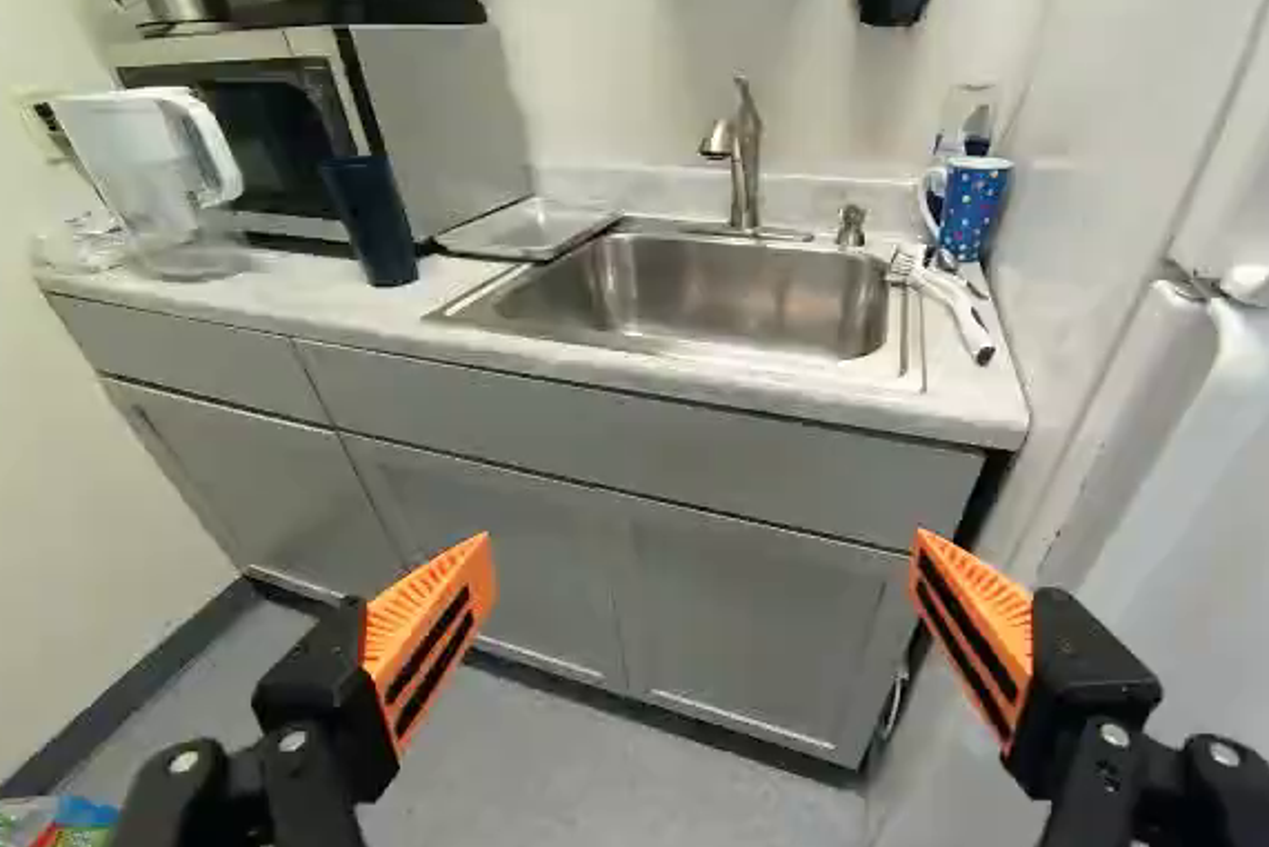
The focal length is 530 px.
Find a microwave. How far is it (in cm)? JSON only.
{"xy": [301, 98], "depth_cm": 75.9}
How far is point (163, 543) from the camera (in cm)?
113.3
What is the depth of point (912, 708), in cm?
75.2
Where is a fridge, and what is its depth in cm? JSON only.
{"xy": [1190, 265], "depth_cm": 28.9}
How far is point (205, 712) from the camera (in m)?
1.08
